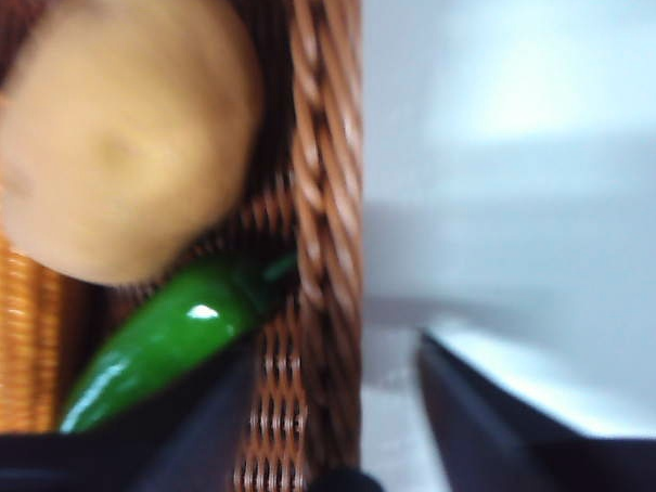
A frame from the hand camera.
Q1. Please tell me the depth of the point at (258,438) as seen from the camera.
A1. It's roughly 174 mm from the lens.

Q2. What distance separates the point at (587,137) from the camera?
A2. The depth is 136 mm.

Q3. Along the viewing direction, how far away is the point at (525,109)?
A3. It's roughly 141 mm from the lens.

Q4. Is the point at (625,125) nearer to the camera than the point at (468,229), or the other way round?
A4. The point at (625,125), I think.

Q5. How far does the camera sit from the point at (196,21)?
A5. 121 mm from the camera.

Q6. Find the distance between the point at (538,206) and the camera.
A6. Roughly 143 mm.

